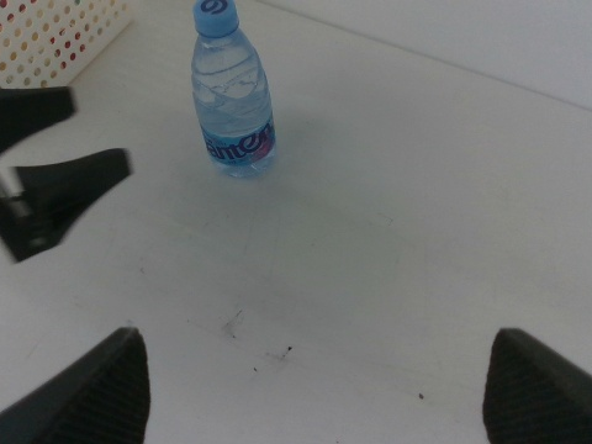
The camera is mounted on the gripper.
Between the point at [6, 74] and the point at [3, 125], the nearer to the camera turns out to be the point at [3, 125].
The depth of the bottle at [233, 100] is 453 mm.
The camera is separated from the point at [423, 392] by 408 mm.
